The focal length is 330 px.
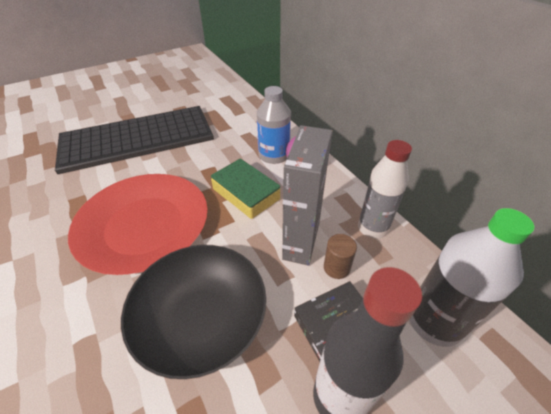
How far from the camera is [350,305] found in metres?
0.40

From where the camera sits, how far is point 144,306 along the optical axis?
0.41 meters

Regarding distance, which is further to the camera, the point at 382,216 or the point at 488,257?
the point at 382,216

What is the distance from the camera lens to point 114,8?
2.896 feet

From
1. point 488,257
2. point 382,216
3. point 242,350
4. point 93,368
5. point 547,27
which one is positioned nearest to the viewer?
point 488,257

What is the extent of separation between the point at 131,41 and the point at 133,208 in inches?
25.79

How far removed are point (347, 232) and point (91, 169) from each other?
0.49 metres

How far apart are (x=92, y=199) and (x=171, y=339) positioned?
0.940 ft

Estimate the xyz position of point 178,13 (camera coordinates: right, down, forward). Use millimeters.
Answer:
(-289, -572, 969)

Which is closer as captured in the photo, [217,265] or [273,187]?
[217,265]

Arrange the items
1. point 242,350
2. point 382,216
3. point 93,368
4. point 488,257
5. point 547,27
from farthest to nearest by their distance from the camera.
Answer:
point 547,27 > point 382,216 > point 93,368 > point 242,350 > point 488,257

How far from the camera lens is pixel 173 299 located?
0.43 m

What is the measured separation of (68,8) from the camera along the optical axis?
32.81 inches

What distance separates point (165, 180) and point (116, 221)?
0.11 meters

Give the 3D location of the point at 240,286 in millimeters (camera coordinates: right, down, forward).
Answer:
(-47, 106, 438)

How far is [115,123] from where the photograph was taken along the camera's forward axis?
27.69 inches

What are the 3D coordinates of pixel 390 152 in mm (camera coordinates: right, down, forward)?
(143, -68, 409)

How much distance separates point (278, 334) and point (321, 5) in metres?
0.94

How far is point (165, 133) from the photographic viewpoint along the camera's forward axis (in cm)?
67.7

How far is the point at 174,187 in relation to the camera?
0.57 m

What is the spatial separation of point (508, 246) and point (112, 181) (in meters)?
0.60

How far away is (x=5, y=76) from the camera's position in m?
0.85
